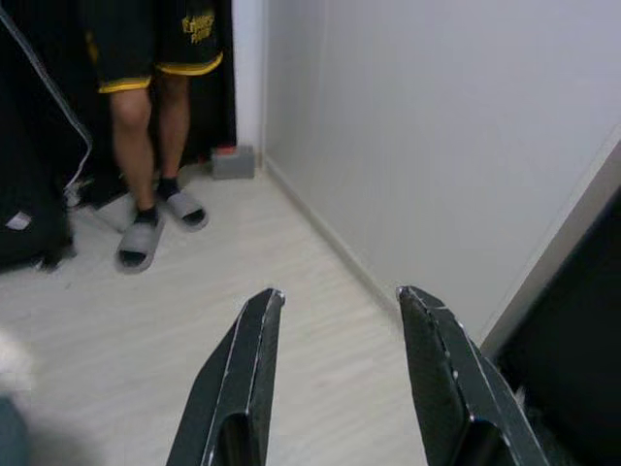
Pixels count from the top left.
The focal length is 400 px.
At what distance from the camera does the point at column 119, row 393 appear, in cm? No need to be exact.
The point at column 119, row 393 appears at a camera distance of 89 centimeters.
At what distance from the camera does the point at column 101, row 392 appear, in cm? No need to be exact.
The point at column 101, row 392 appears at a camera distance of 89 centimeters.
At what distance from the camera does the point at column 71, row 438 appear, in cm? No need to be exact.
The point at column 71, row 438 appears at a camera distance of 82 centimeters.
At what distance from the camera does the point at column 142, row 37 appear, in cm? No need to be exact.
The point at column 142, row 37 appears at a camera distance of 95 centimeters.
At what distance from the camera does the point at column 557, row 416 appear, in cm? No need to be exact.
The point at column 557, row 416 appears at a camera distance of 85 centimeters.
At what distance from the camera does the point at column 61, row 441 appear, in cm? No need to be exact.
The point at column 61, row 441 appears at a camera distance of 82 centimeters.
